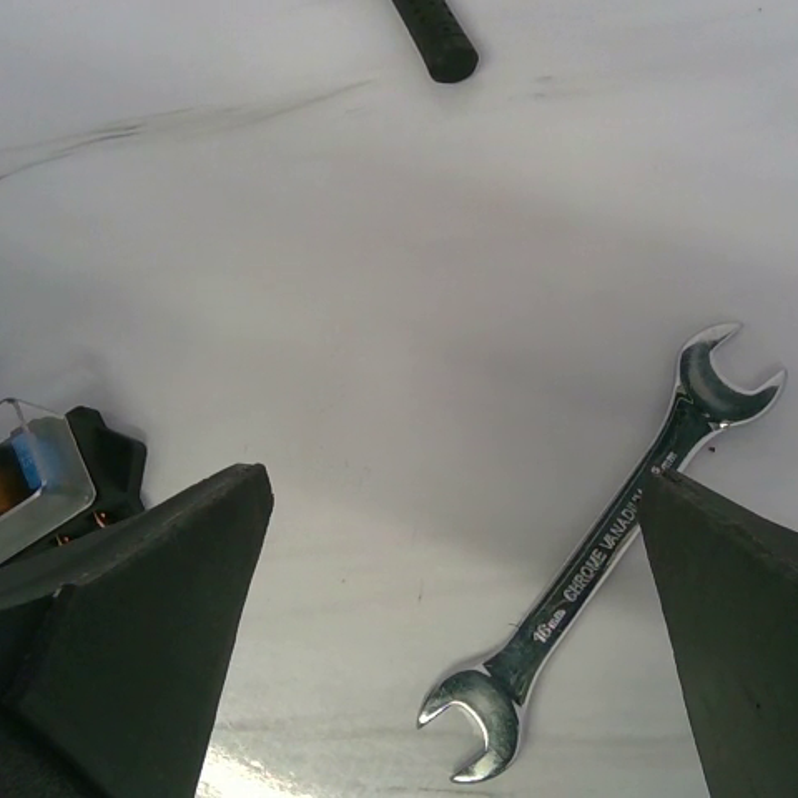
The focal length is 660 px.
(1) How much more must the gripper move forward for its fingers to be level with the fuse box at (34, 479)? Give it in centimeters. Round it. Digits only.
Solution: 3
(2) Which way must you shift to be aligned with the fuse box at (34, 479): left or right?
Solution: left
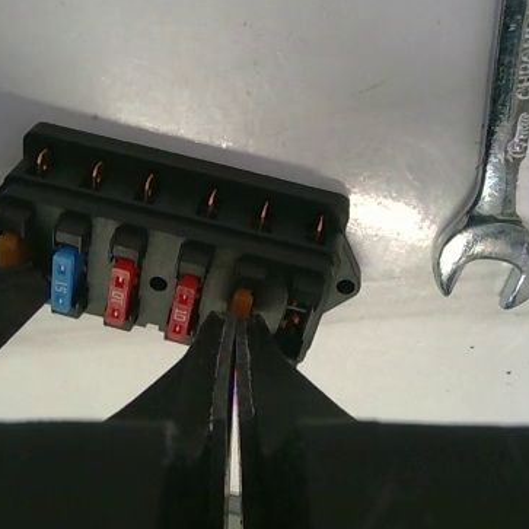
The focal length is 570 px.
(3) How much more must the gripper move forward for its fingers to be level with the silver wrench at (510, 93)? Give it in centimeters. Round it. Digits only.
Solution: 4
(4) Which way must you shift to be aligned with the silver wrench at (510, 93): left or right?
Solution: right
